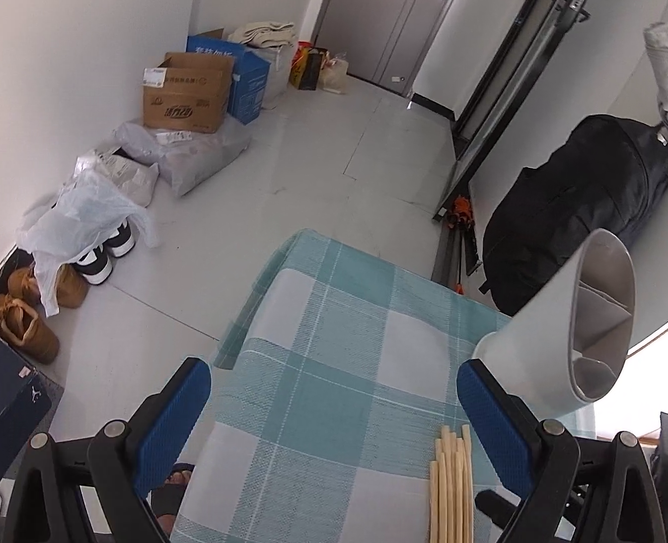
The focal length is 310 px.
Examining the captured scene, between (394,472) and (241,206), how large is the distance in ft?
2.779

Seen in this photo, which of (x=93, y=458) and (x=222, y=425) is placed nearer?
(x=93, y=458)

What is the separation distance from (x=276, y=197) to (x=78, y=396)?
0.802 metres

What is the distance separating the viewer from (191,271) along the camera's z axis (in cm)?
71.9

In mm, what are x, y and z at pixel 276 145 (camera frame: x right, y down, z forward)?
(-226, -499, 1147)

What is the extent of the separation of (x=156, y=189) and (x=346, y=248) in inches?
31.39

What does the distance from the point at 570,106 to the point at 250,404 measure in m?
1.090

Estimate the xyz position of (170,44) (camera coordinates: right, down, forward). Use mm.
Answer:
(-557, -788, 742)

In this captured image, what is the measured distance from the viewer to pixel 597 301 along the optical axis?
0.177 m

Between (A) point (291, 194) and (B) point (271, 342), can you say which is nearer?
(B) point (271, 342)

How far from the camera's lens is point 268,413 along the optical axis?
0.647 feet

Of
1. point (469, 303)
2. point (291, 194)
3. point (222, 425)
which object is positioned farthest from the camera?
point (291, 194)

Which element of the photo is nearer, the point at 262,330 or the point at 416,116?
the point at 262,330

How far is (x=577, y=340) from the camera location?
0.706 ft

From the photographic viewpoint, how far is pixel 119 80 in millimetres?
628

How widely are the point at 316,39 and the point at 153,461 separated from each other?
262.3 cm

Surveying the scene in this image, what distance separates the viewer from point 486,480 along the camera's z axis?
206mm

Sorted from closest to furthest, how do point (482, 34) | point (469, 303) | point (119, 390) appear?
1. point (469, 303)
2. point (119, 390)
3. point (482, 34)

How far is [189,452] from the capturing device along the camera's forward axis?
0.494m

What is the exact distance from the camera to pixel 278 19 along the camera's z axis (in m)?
1.396

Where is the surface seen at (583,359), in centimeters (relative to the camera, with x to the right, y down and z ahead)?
(19.0, 6.5, 17.1)

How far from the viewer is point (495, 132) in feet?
2.672

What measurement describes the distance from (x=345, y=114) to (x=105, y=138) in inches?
47.48
